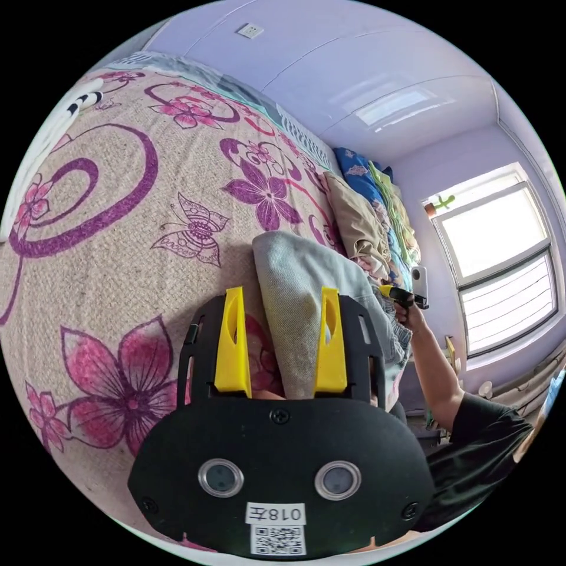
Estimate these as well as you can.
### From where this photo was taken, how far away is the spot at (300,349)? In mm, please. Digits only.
171

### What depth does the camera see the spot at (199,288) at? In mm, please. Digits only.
162

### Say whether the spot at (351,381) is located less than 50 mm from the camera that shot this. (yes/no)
no

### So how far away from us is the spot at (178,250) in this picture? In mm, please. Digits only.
154

